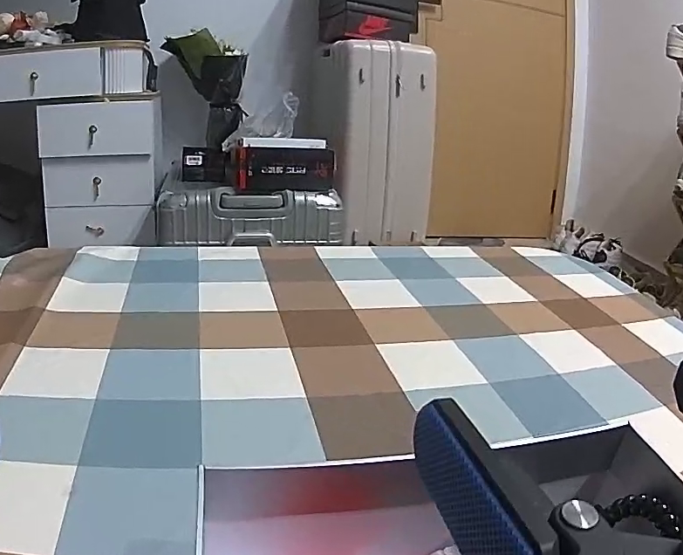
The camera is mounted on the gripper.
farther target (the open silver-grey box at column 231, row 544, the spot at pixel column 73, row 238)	The spot at pixel column 73, row 238.
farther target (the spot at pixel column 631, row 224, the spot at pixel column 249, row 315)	The spot at pixel column 631, row 224.
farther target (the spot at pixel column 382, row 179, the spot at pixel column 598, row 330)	The spot at pixel column 382, row 179.
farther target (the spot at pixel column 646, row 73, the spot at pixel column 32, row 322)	The spot at pixel column 646, row 73.
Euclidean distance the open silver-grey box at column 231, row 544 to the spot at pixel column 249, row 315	254mm.
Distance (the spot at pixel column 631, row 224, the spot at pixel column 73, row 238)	2045mm.
